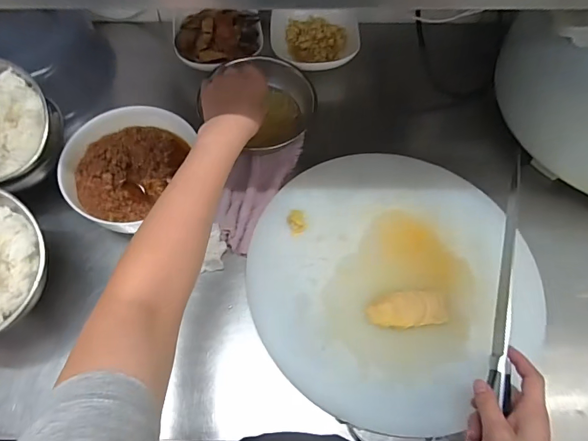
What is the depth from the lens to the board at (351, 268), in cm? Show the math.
Opposite edges: (247, 296), (545, 296)
Physical span across the view ≈ 38.7 cm
Span in the image = 545 - 247 = 298 px
Focal length ≈ 390 px
Depth = focal length * physical span / span in the image = 390 * 38.7 / 298 = 50.6 cm
